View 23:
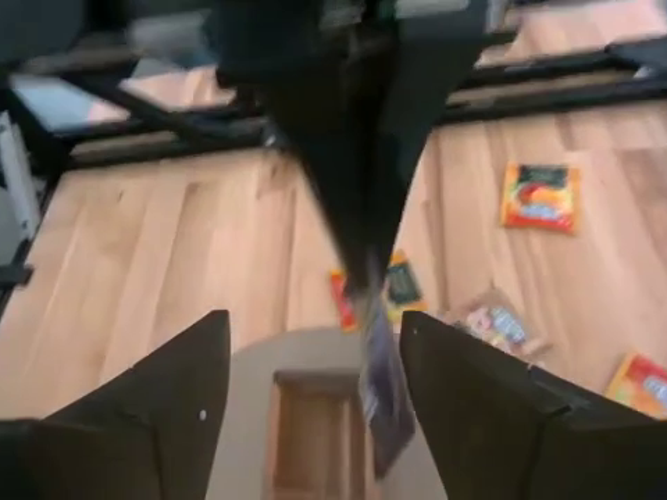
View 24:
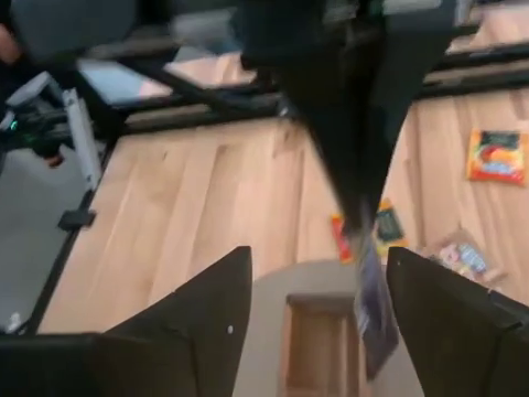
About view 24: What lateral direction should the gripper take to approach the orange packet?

right

